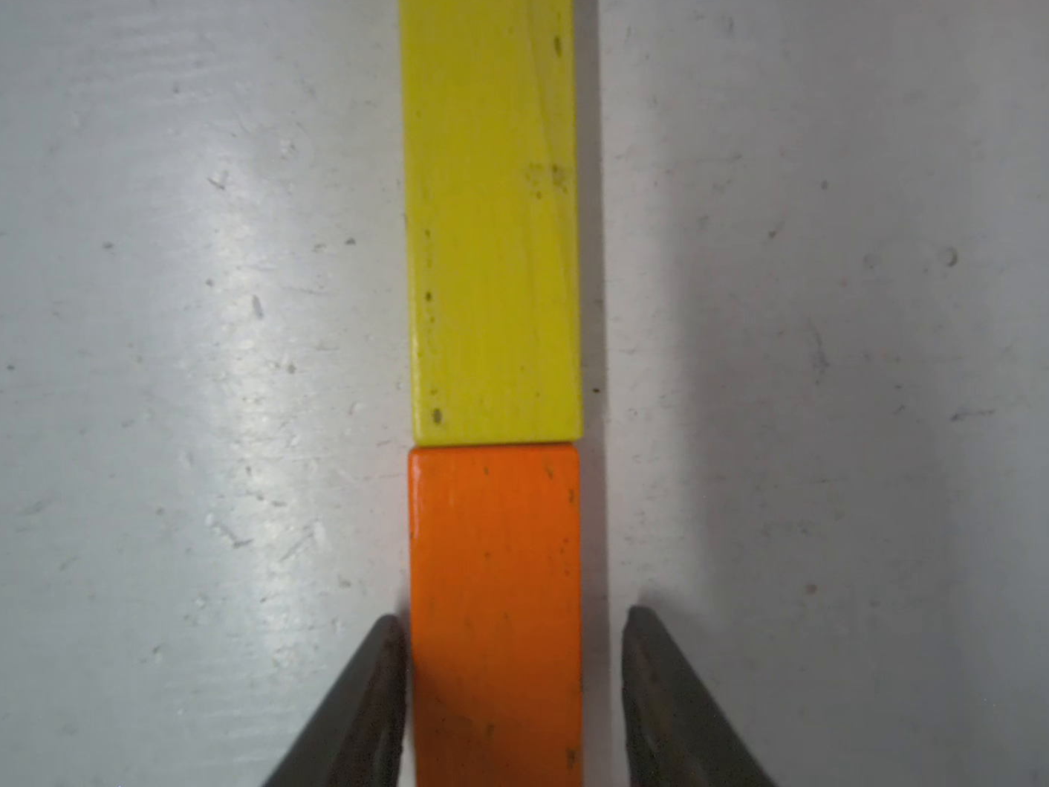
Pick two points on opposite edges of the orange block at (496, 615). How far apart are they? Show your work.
Actual size ≈ 2.8 cm
Edge pixels: (411, 617), (581, 614)
Apparent size = √((581 - 411)² + (617 - 614)²) = 170 px
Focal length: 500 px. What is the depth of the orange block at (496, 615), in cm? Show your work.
Distance from the camera = focal length × actual size / apparent size = 500 × 2.8 / 170 = 8.2 cm
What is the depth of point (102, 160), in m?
0.094
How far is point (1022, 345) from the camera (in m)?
0.097
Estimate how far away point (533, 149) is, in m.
0.085
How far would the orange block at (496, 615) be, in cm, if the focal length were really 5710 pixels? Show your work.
Distance from the camera = focal length × actual size / apparent size = 5710 × 2.8 / 170 = 94.0 cm
